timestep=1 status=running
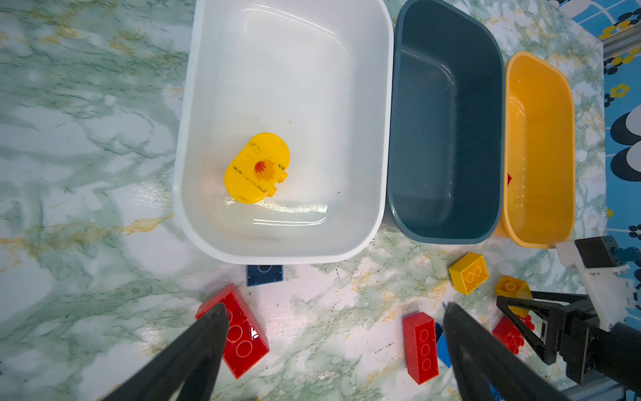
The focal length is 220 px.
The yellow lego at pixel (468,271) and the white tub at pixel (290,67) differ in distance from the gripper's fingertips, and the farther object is the yellow lego.
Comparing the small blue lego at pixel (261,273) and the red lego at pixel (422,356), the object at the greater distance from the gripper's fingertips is the red lego.
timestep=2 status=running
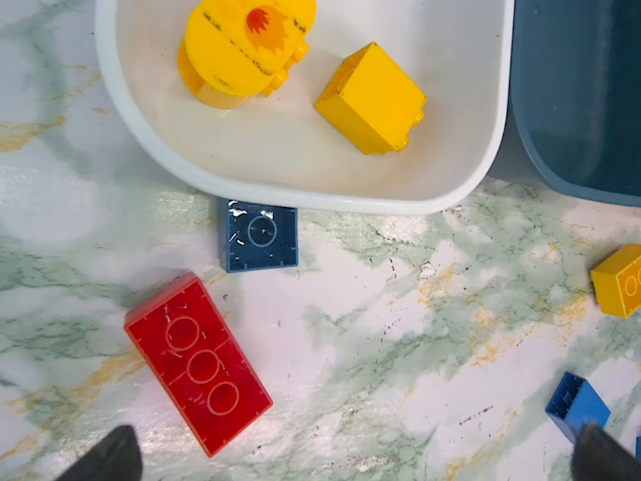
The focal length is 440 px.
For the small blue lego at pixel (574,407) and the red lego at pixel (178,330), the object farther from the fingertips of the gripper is the small blue lego.
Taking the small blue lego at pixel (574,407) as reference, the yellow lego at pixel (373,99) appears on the left side in the photo.
